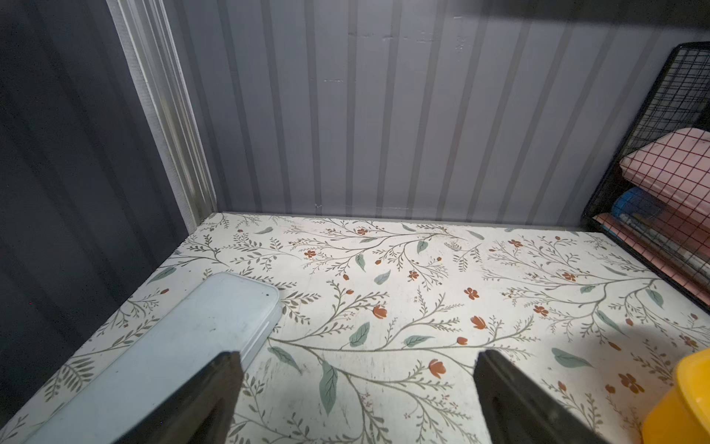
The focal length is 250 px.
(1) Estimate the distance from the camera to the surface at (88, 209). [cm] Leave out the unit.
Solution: 27.7
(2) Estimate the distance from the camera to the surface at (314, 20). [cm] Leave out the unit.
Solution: 32.6
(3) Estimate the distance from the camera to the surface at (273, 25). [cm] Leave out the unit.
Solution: 33.1
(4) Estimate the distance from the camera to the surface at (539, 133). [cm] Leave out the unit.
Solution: 38.4
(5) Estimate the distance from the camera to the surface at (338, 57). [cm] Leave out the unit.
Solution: 34.5
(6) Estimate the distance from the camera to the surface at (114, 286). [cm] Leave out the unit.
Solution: 30.8
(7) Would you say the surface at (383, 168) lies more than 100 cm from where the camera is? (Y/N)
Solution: N
